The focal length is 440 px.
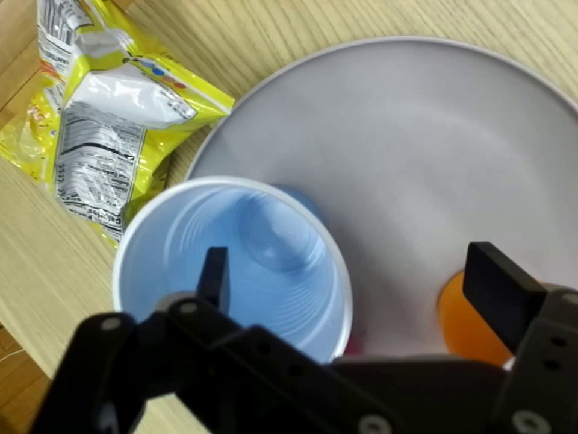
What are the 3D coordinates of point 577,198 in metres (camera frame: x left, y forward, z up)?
(-0.161, 0.258, 0.011)

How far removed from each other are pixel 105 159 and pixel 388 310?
0.630ft

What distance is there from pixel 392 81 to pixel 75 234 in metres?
0.233

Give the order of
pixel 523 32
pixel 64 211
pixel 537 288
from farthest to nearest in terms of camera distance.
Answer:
pixel 64 211, pixel 523 32, pixel 537 288

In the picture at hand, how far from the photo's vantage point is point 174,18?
27.1cm

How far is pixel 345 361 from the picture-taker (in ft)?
0.334

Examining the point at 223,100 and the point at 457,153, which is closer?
the point at 223,100

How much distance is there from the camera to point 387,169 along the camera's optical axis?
0.877 feet

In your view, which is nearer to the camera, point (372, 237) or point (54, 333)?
point (372, 237)

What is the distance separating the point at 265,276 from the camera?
27.0 centimetres

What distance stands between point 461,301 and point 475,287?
10.6 centimetres

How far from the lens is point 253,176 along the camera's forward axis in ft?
0.903

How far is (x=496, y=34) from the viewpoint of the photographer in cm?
25.2

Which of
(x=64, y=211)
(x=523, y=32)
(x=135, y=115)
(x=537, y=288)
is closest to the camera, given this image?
(x=537, y=288)

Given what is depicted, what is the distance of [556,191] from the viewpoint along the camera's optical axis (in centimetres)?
25.9

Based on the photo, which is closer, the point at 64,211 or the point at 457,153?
the point at 457,153

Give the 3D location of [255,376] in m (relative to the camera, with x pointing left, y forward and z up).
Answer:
(0.006, 0.084, -0.030)

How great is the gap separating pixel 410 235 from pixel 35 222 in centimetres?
25.7

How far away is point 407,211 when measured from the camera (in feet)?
0.887

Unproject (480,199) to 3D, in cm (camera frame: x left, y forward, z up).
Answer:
(-11.1, 26.4, 1.0)

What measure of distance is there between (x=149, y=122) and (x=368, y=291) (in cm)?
16.5

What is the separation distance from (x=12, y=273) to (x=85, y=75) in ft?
0.627

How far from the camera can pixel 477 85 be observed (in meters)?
0.253
